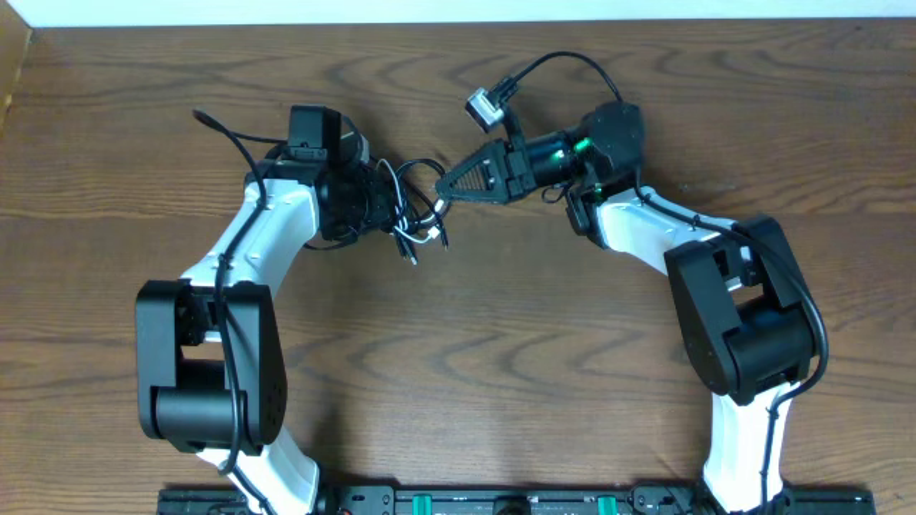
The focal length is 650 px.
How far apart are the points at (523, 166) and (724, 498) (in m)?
0.399
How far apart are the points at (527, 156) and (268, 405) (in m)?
0.368
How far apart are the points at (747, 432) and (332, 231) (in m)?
0.526
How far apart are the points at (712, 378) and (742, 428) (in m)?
0.072
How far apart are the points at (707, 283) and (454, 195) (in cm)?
30.2
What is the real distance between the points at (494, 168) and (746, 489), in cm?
41.4
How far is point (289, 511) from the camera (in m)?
0.647
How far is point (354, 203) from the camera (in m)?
0.781
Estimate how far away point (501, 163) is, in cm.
71.1
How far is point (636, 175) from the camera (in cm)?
73.7
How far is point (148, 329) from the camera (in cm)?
46.8
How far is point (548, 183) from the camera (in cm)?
73.6
